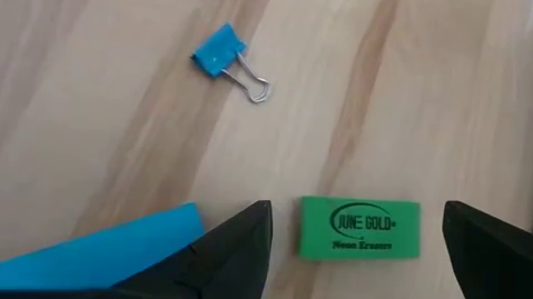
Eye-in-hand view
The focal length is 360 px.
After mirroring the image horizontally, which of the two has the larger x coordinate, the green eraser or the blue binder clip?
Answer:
the blue binder clip
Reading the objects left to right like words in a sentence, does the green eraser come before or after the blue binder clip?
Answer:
after
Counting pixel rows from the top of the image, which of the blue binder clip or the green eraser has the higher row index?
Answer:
the green eraser
